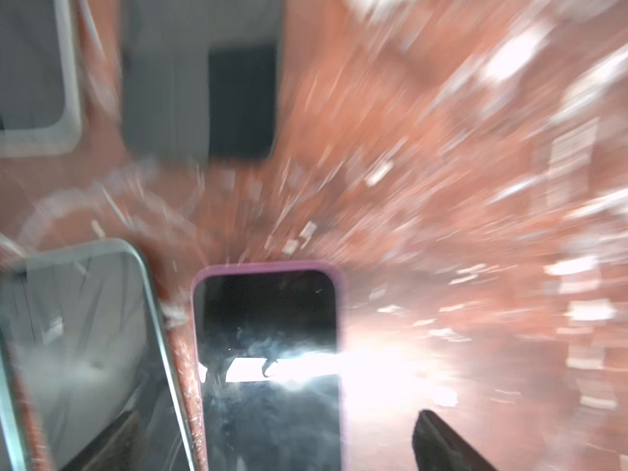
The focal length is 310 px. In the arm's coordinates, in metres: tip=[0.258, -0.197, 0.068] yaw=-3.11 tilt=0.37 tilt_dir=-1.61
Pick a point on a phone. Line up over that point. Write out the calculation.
Phone: pixel (266, 310)
Where the gripper would land: (274, 345)
Error right in the picture ≈ -0.004 m
Error up in the picture ≈ 0.018 m
Picture right, in the arm's axes = (cos(yaw), sin(yaw)) = (cos(-3.11), sin(-3.11)) = (-1.000, -0.032)
Picture up, in the arm's axes = (-sin(yaw), cos(yaw)) = (0.032, -1.000)
Move = error right × picture right + error up × picture up = -0.004 × (-1.000, -0.032) + 0.018 × (0.032, -1.000) = (0.005, -0.018) m
Target = tip + move = (0.258, -0.197) + (0.005, -0.018) = (0.263, -0.215) m
Length of the move = √(0.005² + (-0.018)²) = 0.019 m
Lined up before moving (within 0.02 m)? 0.019 < 0.02, so yes
